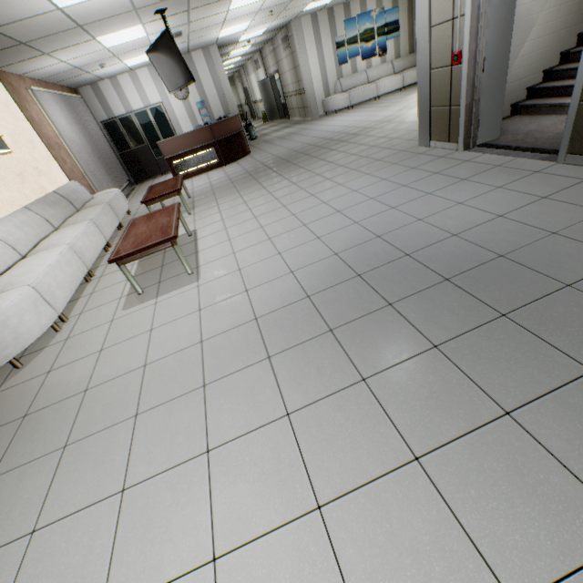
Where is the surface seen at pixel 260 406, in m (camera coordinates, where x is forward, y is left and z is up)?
(1.82, 0.19, -0.72)

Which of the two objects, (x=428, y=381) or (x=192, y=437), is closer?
(x=428, y=381)

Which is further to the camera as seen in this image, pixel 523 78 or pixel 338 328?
pixel 523 78

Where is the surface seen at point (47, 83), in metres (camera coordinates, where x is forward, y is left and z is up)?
(7.87, 6.58, 5.62)

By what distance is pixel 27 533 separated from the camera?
62.3 inches

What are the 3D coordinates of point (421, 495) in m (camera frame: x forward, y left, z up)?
(1.25, -0.56, -0.87)

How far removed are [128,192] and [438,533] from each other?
12015 mm

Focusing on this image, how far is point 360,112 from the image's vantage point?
10586mm

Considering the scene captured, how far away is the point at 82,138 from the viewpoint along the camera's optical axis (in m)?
8.29

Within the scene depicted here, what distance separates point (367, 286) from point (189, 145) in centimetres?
843

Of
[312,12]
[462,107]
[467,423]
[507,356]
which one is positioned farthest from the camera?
[312,12]

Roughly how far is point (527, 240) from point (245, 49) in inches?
634

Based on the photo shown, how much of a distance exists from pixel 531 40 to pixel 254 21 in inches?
306

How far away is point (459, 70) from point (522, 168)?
67.6 inches

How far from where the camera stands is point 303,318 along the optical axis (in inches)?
93.6

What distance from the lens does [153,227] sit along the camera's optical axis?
3.80 meters

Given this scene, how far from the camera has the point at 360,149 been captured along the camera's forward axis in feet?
20.5

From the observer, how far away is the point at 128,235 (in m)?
3.81

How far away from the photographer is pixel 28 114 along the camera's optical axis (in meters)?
6.23

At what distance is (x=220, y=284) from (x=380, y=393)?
2103 millimetres

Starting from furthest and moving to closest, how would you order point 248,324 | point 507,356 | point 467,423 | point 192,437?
point 248,324 > point 192,437 > point 507,356 > point 467,423

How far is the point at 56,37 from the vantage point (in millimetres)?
5250

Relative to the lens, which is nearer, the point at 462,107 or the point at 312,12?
the point at 462,107
